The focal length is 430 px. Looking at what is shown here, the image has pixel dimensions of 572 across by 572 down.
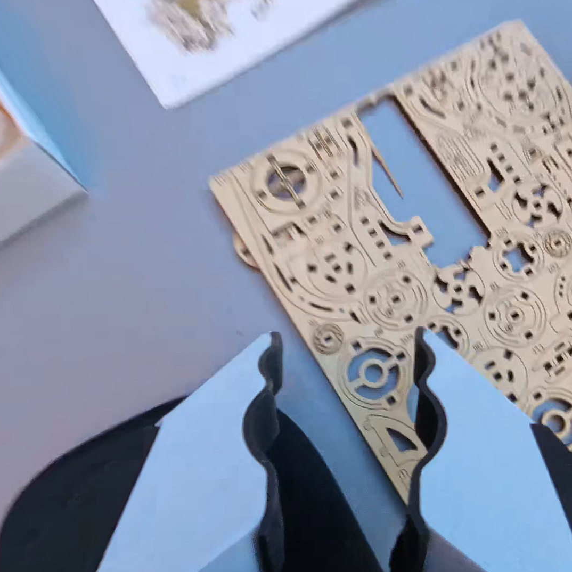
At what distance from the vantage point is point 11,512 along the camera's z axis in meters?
0.158

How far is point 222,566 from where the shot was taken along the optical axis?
6.1 centimetres

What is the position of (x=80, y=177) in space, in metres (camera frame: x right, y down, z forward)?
(-0.087, -0.043, 0.219)

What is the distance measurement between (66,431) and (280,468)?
0.092 m

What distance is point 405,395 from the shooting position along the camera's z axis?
166 mm

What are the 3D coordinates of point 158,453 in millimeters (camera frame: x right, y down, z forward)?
(-25, 35, 86)

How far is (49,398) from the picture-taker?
0.187m

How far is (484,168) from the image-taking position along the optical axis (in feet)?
0.639

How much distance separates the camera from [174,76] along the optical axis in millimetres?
230

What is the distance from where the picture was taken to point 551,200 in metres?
0.186

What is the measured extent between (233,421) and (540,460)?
6.4 centimetres

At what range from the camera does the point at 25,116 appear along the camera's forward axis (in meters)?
0.203

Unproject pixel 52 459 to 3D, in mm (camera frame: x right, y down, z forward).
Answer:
(-92, 72, 178)

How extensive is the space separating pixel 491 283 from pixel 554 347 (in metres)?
0.038

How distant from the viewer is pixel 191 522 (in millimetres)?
69
